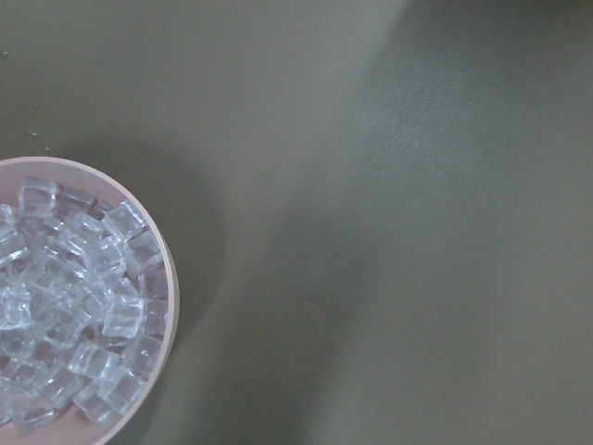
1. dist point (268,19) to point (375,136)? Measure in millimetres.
It comes to 155 mm.
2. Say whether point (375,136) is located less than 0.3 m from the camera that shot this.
no
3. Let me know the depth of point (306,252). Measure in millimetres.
Approximately 365 mm.
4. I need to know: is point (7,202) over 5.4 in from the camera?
yes
